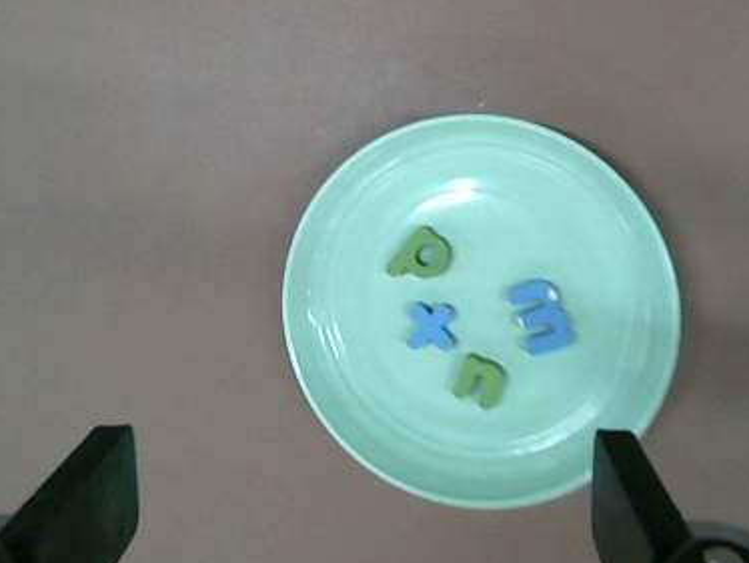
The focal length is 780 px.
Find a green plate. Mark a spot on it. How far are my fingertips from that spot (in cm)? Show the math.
Where the fingertips would meet: pixel (364, 472), depth ≈ 16.4 cm
Green plate: pixel (483, 421), depth ≈ 41.1 cm
Ahead = object depth - fingertip depth = 41.1 - 16.4 = 24.7 cm
Right of the fingertips ≈ 4.8 cm
Down from the fingertips ≈ 6.6 cm
Distance = √(ahead² + right² + down²) = √(24.7² + 4.8² + 6.6²) = 26.0 cm
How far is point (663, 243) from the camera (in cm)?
36.7
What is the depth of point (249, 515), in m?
0.447
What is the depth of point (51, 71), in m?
0.459
